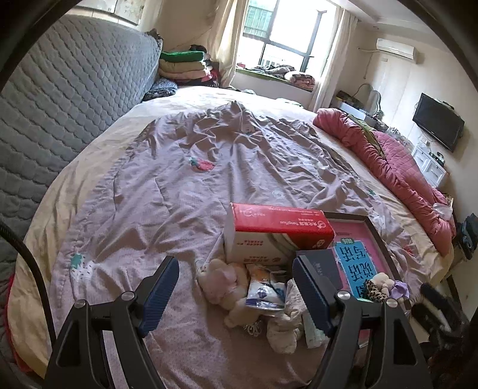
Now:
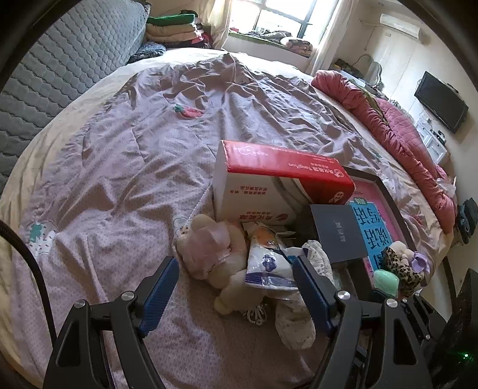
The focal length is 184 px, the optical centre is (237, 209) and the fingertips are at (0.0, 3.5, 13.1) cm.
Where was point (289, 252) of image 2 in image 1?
[277, 286]
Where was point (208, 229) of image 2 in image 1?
[221, 269]
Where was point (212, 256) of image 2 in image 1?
[223, 288]
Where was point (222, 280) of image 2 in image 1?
[230, 304]
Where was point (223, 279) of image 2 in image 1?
[230, 303]
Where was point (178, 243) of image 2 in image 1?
[199, 278]
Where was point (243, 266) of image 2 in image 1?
[244, 295]
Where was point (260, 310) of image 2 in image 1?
[256, 325]
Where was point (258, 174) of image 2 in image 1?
[256, 231]
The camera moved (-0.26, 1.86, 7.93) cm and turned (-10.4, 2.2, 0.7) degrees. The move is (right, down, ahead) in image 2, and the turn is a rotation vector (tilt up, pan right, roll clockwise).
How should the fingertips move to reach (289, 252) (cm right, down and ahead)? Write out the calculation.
In image 1: (277, 286)
Lens distortion: too large to triangulate
Estimated depth: about 15.6 cm
Right of the camera: about 4.7 cm
Down from the camera: about 3.9 cm
From the fingertips = (right, down, depth) - fingertips = (4.7, 3.9, 15.6) - (0.0, 3.5, 13.1) = (4.7, 0.4, 2.5) cm
Between the fingers? no
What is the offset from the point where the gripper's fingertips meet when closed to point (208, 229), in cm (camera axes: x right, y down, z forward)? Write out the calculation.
In image 1: (221, 269)
Lens distortion: small
With the camera's turn undone = (221, 269) rotated by (10.4, -2.2, -0.7) degrees = (215, 234)
Parallax in x = 215 - 208 = 7 px, too small to triangulate
Estimated depth: about 16.5 cm
Right of the camera = (x - centre x) * depth / focal length = (208 - 237) * 16.5 / 184 = -2.6 cm
Down from the camera = (y - centre y) * depth / focal length = (229 - 209) * 16.5 / 184 = 1.8 cm
From the fingertips = (right, down, depth) - fingertips = (-2.6, 1.8, 16.5) - (0.0, 3.5, 13.1) = (-2.6, -1.7, 3.4) cm
Between the fingers? no
